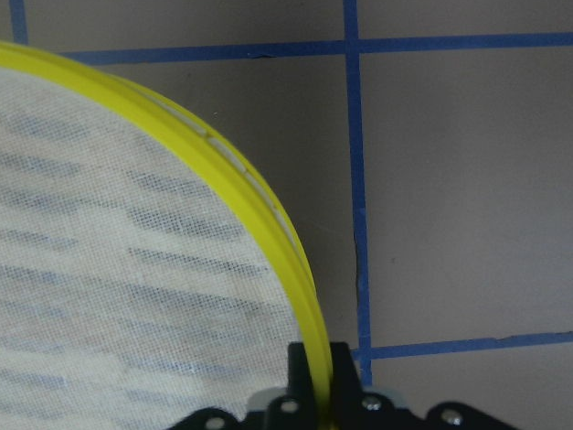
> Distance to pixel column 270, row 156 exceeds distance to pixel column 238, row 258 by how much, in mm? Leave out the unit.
162
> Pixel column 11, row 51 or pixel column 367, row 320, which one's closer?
pixel column 11, row 51
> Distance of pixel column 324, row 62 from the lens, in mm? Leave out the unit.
309
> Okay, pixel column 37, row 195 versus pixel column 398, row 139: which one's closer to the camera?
pixel column 37, row 195
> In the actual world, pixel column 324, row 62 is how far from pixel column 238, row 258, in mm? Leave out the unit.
206
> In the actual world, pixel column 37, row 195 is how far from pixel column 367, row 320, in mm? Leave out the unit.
255
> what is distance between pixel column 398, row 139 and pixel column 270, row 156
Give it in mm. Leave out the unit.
98
